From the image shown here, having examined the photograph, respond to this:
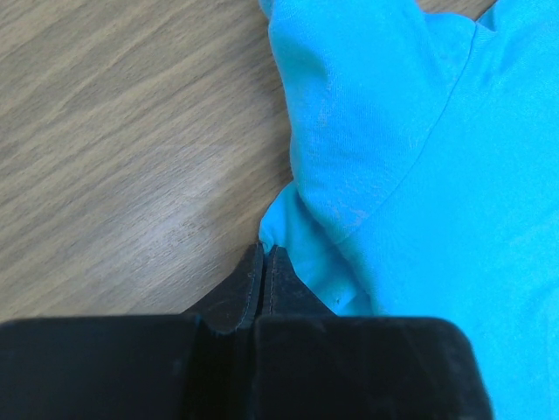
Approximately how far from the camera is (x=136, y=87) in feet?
0.457

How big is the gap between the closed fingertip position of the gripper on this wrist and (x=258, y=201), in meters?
0.022

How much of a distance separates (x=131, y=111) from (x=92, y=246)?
0.198 ft

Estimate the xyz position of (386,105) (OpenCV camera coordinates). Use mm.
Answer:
(35, -37, 116)

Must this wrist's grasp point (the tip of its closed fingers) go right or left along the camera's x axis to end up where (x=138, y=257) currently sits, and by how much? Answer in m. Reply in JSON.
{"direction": "left", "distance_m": 0.057}

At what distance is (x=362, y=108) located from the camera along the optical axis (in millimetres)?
113

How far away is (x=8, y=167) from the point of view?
140 mm

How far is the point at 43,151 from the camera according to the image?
14.0 centimetres

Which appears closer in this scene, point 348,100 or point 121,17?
point 348,100

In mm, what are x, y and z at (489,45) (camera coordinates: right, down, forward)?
(86, -70, 140)

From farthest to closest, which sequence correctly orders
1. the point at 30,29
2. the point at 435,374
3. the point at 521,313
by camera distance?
the point at 521,313 > the point at 30,29 > the point at 435,374

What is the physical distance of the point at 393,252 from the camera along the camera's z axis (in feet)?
0.479

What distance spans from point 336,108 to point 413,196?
57 mm

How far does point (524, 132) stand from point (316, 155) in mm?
99

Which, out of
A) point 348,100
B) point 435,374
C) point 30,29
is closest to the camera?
point 435,374

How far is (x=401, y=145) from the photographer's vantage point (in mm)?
121

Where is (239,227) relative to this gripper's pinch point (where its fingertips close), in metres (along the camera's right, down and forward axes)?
(-0.013, -0.011, 0.001)

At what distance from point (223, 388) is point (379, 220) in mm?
102

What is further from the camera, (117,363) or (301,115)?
(301,115)

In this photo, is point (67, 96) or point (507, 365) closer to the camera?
point (67, 96)

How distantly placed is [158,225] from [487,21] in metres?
0.163

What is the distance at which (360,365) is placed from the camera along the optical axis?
3.1 cm

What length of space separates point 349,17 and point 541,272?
14.6 centimetres

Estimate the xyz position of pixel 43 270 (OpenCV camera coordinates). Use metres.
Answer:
(-0.105, 0.024, 0.148)

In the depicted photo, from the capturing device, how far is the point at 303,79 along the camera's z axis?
111mm

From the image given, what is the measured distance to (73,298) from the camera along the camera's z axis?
0.495ft

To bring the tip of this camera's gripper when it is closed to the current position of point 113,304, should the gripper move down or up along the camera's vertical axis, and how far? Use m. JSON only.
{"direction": "down", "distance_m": 0.024}
